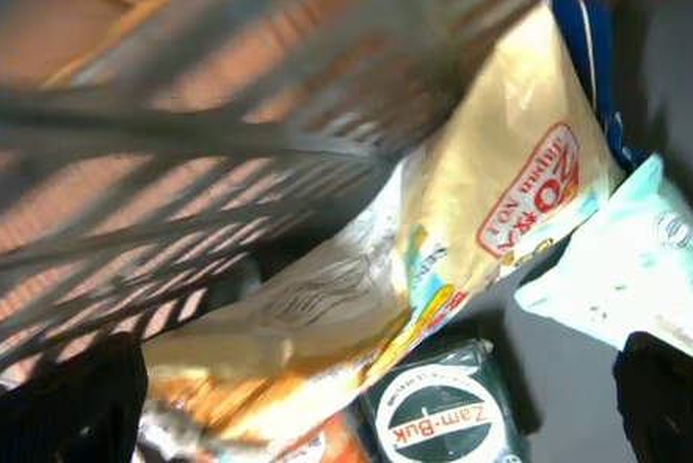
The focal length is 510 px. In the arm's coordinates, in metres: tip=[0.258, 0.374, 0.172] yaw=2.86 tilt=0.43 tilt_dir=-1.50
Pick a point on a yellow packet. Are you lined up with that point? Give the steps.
Yellow packet: at (499, 196)
Spot straight below the gripper: (396, 297)
Error right in the picture ≈ 0.026 m
Error up in the picture ≈ 0.028 m
Picture right, in the arm's axes = (cos(yaw), sin(yaw)) = (cos(2.86), sin(2.86)) = (-0.961, 0.278)
Picture up, in the arm's axes = (-sin(yaw), cos(yaw)) = (-0.278, -0.961)
Move = error right × picture right + error up × picture up = 0.026 × (-0.961, 0.278) + 0.028 × (-0.278, -0.961) = (-0.033, -0.020) m
New position = tip + move = (0.258, 0.374) + (-0.033, -0.020) = (0.225, 0.354) m
Distance to move = √((-0.033)² + (-0.020)²) = 0.039 m
Lined up (within 0.02 m)? 0.039 ≥ 0.02, so no
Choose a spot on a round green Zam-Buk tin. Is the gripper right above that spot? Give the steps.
Round green Zam-Buk tin: at (442, 408)
Spot straight below the gripper: (396, 297)
Error right in the picture ≈ 0.013 m
Error up in the picture ≈ -0.074 m
Picture right, in the arm's axes = (cos(yaw), sin(yaw)) = (cos(2.86), sin(2.86)) = (-0.961, 0.278)
Picture up, in the arm's axes = (-sin(yaw), cos(yaw)) = (-0.278, -0.961)
Move = error right × picture right + error up × picture up = 0.013 × (-0.961, 0.278) + (-0.074) × (-0.278, -0.961) = (0.008, 0.075) m
New position = tip + move = (0.258, 0.374) + (0.008, 0.075) = (0.266, 0.449) m
Distance to move = √(0.008² + 0.075²) = 0.075 m
Lined up (within 0.02 m)? 0.075 ≥ 0.02, so no
